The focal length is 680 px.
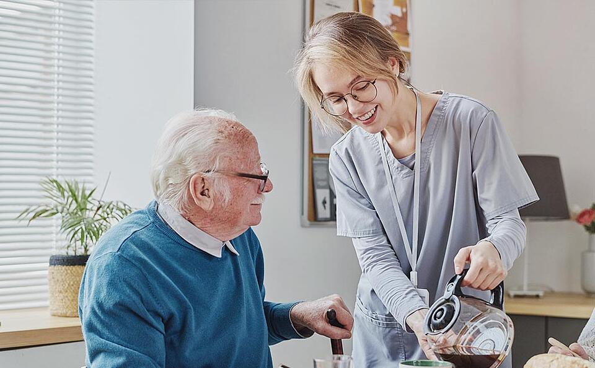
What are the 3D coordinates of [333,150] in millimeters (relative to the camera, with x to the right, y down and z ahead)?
(98, -92, 1861)

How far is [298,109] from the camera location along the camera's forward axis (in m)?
2.96

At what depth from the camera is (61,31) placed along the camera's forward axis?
2.64 metres

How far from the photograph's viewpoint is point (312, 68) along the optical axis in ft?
5.34

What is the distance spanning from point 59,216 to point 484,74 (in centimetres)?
228

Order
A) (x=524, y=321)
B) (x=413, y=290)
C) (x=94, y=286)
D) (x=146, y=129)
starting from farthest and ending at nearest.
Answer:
(x=524, y=321)
(x=146, y=129)
(x=413, y=290)
(x=94, y=286)

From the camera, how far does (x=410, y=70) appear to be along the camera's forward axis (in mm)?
3414

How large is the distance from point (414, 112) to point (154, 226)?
2.33 ft

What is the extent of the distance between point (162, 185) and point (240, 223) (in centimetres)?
18

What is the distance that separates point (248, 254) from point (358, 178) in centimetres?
36

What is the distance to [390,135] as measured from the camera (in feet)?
5.83

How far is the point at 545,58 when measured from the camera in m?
3.67

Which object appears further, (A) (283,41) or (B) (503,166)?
(A) (283,41)

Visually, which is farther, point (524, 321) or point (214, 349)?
point (524, 321)

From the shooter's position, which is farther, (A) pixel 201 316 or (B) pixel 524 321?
(B) pixel 524 321

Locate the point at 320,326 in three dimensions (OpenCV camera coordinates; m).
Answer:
(0.05, 0.33, 1.59)

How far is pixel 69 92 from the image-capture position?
2.64m

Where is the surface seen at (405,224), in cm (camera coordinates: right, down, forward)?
(27, 10, 172)

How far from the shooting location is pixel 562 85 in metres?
3.61

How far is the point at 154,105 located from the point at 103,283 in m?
1.42

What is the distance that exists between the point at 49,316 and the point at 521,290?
89.2 inches

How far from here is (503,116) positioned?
3680 millimetres

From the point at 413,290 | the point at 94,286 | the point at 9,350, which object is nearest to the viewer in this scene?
the point at 94,286
